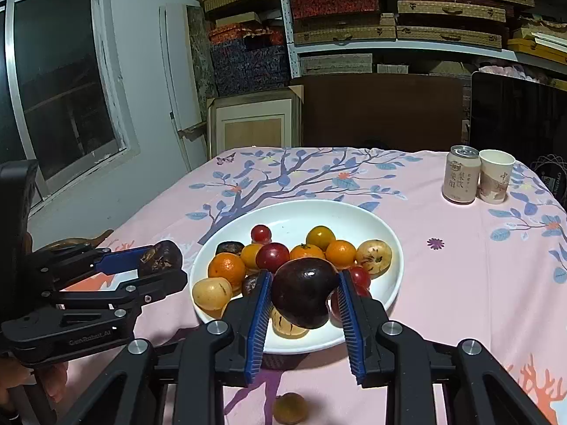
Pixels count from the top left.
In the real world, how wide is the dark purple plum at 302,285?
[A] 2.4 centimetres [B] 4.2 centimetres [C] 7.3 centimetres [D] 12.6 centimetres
A

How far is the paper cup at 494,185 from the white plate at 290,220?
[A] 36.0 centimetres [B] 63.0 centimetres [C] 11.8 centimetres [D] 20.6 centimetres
A

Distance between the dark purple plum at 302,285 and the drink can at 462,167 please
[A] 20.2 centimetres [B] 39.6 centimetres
B

